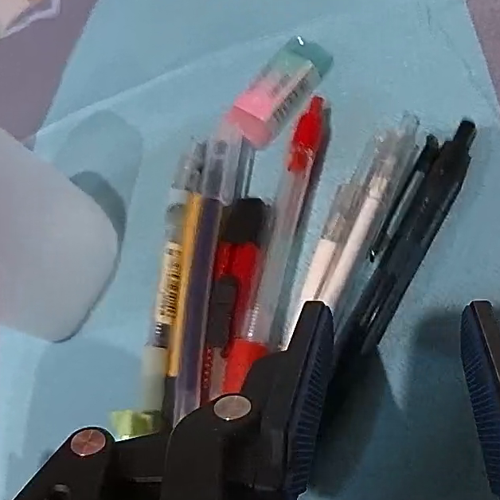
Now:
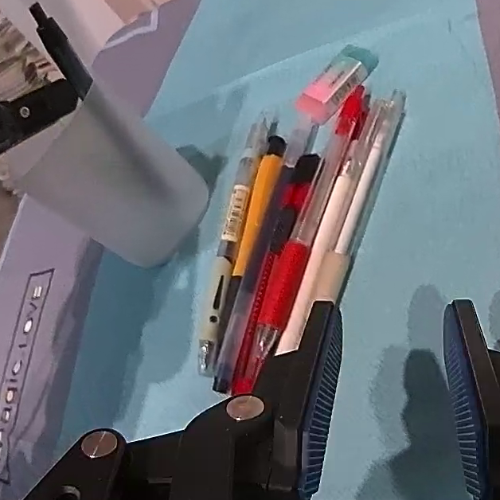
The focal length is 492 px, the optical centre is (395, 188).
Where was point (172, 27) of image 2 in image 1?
[75, 10]
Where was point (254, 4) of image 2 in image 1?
out of view
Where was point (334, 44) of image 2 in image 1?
[274, 36]
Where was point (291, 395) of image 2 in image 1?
on the gripper
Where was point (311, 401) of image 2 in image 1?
on the gripper
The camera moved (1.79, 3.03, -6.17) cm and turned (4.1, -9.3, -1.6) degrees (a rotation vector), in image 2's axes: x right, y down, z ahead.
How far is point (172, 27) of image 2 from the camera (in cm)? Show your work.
In image 1: (75, 10)
Lens distortion: too large to triangulate
Depth ≈ 41.5 cm
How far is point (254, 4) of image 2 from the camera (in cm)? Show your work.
In image 1: out of view, so can't triangulate
Depth ≈ 36.7 cm
